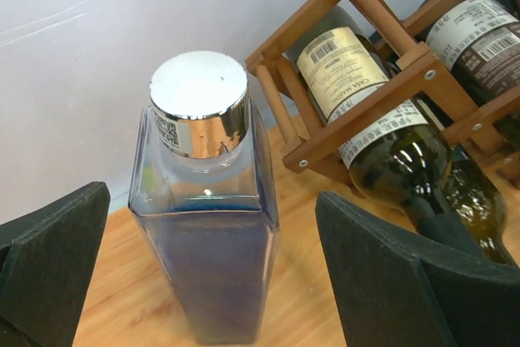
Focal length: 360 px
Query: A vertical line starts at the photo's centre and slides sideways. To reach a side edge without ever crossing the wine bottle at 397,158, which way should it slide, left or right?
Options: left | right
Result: left
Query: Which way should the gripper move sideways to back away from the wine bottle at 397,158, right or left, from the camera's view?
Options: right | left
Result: left
